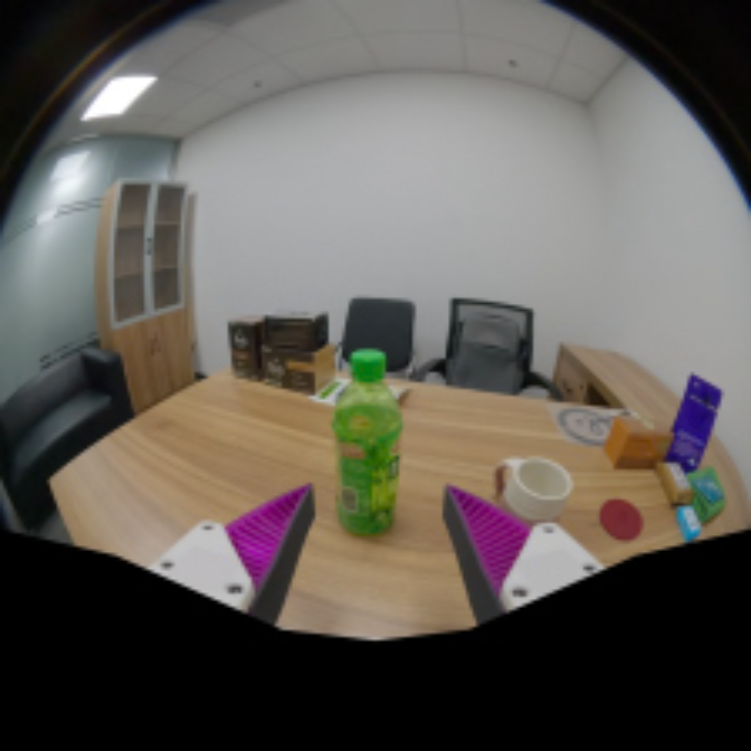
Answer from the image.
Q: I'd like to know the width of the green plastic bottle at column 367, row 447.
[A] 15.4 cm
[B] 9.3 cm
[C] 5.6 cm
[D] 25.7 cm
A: [C] 5.6 cm
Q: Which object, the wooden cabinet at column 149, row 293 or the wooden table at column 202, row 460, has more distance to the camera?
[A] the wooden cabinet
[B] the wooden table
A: [A] the wooden cabinet
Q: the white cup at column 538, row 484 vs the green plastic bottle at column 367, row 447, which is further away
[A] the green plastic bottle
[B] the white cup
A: [B] the white cup
